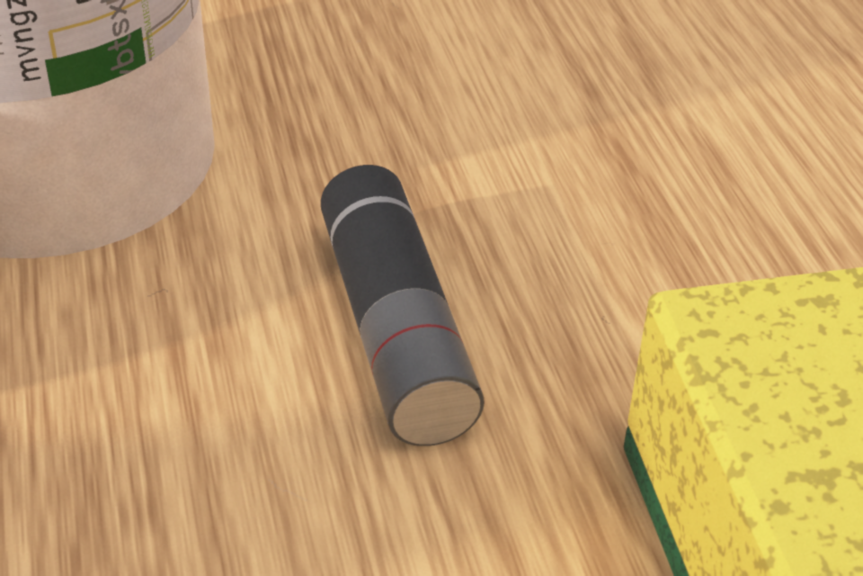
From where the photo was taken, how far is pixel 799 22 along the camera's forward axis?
14.88 inches

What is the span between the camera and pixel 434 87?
35.1 centimetres

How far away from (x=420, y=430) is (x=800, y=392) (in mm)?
72

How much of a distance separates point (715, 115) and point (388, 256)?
111 millimetres

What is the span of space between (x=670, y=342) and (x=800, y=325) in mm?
22

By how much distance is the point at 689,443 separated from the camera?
22.4cm

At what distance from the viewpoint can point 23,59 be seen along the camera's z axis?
267 mm

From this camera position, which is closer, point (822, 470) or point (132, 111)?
point (822, 470)

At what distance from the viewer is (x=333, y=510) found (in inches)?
9.85

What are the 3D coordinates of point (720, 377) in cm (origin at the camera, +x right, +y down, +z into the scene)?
(4.6, 1.4, 22.2)

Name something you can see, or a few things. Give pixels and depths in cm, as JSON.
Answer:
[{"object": "battery", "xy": [400, 309], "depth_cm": 26.3}]

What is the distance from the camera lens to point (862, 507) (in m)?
0.20

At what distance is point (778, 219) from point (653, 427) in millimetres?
92

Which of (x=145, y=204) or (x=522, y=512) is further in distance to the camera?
(x=145, y=204)

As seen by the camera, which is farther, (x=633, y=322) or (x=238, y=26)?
(x=238, y=26)

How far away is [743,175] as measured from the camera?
1.072ft

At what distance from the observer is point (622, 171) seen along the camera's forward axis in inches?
12.86

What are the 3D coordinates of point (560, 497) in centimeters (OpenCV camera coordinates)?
(2.3, 3.8, 25.4)
